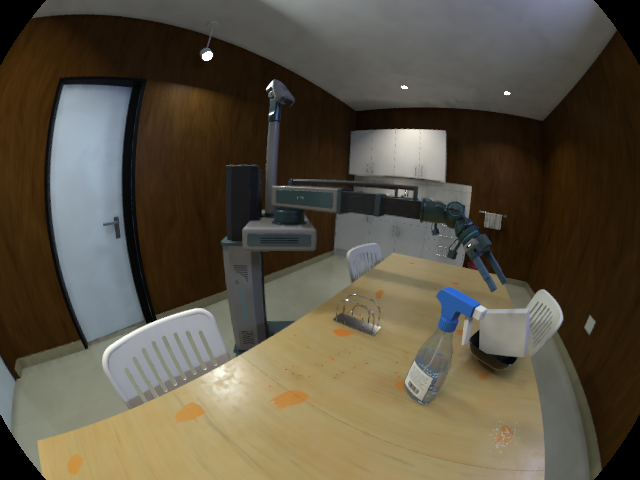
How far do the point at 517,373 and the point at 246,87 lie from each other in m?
2.746

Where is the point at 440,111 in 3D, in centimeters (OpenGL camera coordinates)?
(196.6, 209.6, -277.9)

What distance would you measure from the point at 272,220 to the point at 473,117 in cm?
355.7

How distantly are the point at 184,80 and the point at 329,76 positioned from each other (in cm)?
184.4

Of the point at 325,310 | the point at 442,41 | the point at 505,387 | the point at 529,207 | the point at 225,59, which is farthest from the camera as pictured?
the point at 529,207

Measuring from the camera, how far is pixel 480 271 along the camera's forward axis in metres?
0.447

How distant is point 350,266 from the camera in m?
1.215

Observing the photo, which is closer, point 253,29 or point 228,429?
point 228,429

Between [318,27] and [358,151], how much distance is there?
7.457 ft

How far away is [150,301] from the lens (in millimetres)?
1429

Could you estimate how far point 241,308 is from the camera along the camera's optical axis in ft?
3.350

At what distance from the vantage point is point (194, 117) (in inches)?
58.11

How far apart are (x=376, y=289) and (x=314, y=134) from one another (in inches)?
101.25

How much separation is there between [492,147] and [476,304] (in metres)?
3.565

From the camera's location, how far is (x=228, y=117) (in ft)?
5.736

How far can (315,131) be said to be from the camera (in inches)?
111.35

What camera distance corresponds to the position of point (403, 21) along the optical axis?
1076 mm

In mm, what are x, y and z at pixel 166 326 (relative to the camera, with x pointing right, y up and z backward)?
(-435, -245, -483)

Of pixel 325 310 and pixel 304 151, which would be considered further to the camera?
pixel 304 151

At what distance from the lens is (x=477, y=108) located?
235.8 cm

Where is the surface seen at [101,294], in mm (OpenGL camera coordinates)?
(-1768, -441, -1105)

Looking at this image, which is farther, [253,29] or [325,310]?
[253,29]

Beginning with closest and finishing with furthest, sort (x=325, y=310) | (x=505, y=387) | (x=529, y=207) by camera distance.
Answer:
1. (x=505, y=387)
2. (x=325, y=310)
3. (x=529, y=207)
